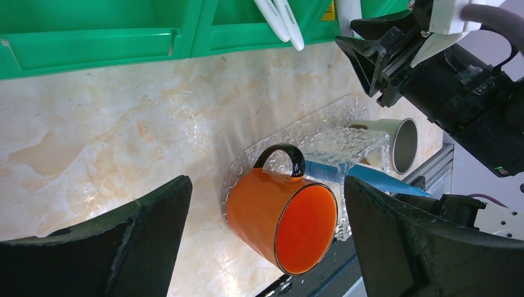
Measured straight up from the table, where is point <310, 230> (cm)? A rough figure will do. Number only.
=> 7
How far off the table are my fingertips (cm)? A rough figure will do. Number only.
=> 13
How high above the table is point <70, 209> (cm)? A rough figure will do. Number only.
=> 0
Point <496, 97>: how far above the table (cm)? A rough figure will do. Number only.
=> 20
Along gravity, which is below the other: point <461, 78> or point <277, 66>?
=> point <277, 66>
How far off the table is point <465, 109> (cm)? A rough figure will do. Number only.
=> 18
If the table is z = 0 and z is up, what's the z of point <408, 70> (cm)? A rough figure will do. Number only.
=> 15
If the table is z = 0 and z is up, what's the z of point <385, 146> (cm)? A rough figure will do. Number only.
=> 9
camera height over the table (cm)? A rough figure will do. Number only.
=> 24
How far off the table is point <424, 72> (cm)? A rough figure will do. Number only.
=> 15
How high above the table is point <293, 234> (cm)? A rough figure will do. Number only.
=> 6
